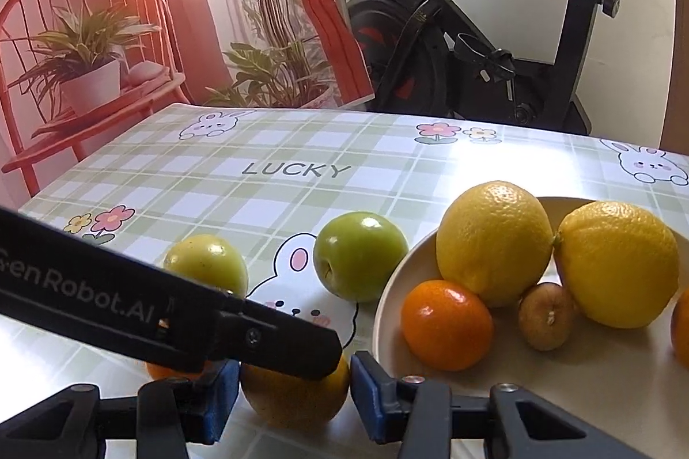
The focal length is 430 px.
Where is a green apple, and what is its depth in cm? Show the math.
Pixel: (359, 249)
Edge pixels: (332, 292), (379, 216)
Apparent size = √((379 - 332)² + (292 - 216)²) = 89 px
Physical size ≈ 4.2 cm
Depth = focal length · physical size / apparent size = 430 · 4.2 / 89 = 20.3 cm
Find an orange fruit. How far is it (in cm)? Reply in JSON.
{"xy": [446, 324], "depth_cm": 15.5}
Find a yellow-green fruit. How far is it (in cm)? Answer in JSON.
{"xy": [494, 238], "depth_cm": 16.1}
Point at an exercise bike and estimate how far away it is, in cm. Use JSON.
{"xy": [430, 61], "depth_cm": 98.9}
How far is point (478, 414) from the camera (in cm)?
8.5
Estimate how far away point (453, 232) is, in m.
0.177
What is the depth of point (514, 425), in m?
0.069
